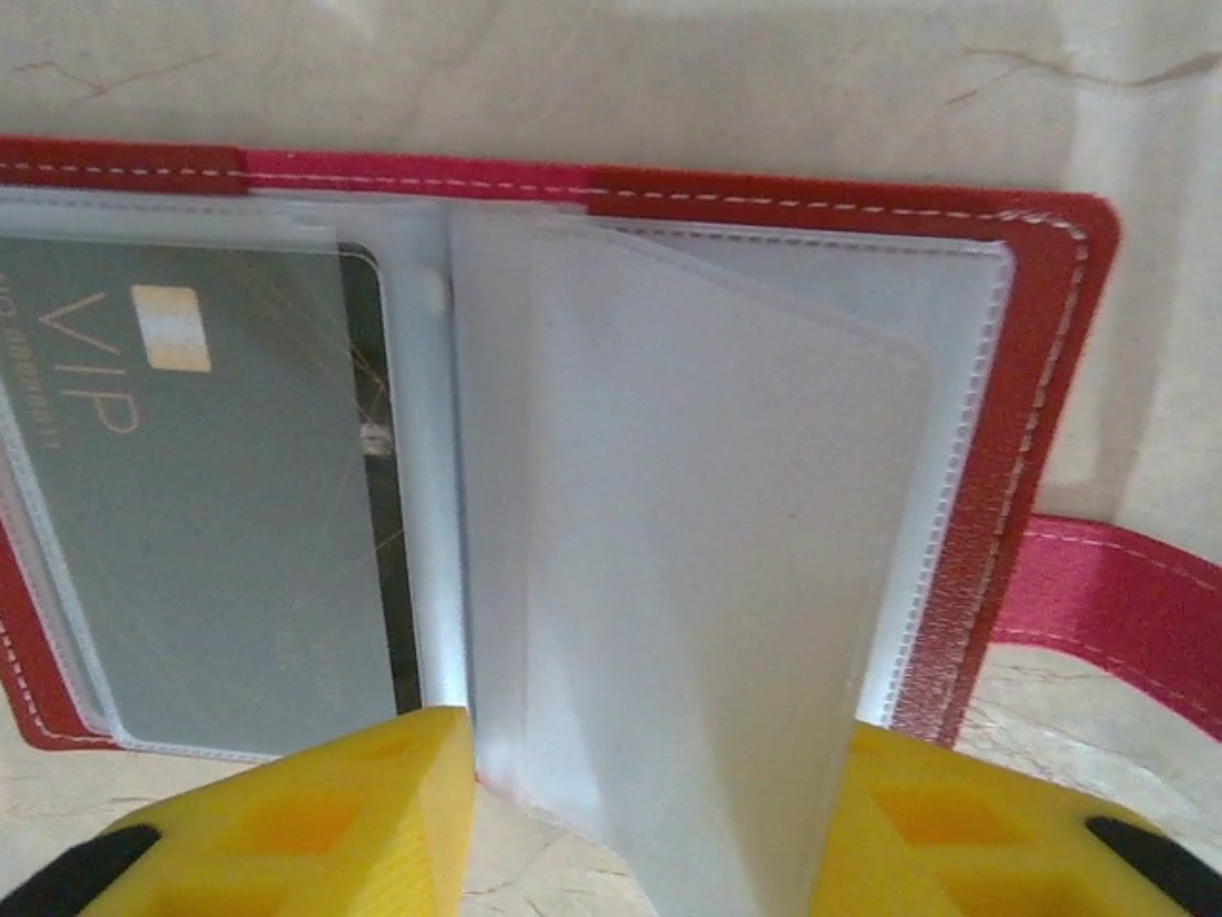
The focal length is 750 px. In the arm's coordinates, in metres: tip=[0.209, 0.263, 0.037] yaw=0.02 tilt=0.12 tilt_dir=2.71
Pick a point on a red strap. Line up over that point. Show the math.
Red strap: at (1127, 593)
Going straight down, the gripper lands at: (619, 708)
Error right in the picture ≈ 0.068 m
Error up in the picture ≈ 0.011 m
Picture right, in the arm's axes = (cos(yaw), sin(yaw)) = (cos(0.02), sin(0.02)) = (1.000, 0.020)
Picture up, in the arm's axes = (-sin(yaw), cos(yaw)) = (-0.020, 1.000)
Move = error right × picture right + error up × picture up = 0.068 × (1.000, 0.020) + 0.011 × (-0.020, 1.000) = (0.068, 0.012) m
New position = tip + move = (0.209, 0.263) + (0.068, 0.012) = (0.277, 0.275) m
Length of the move = √(0.068² + 0.012²) = 0.069 m
Lined up to begin with (within 0.02 m)? 0.069 ≥ 0.02, so no
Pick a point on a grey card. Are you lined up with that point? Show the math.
Grey card: at (210, 478)
Going straight down, the gripper lands at: (619, 708)
Error right in the picture ≈ -0.060 m
Error up in the picture ≈ 0.025 m
Picture right, in the arm's axes = (cos(yaw), sin(yaw)) = (cos(0.02), sin(0.02)) = (1.000, 0.020)
Picture up, in the arm's axes = (-sin(yaw), cos(yaw)) = (-0.020, 1.000)
Move = error right × picture right + error up × picture up = -0.060 × (1.000, 0.020) + 0.025 × (-0.020, 1.000) = (-0.060, 0.024) m
New position = tip + move = (0.209, 0.263) + (-0.060, 0.024) = (0.149, 0.287) m
Length of the move = √((-0.060)² + 0.024²) = 0.065 m
Lined up (within 0.02 m)? 0.065 ≥ 0.02, so no
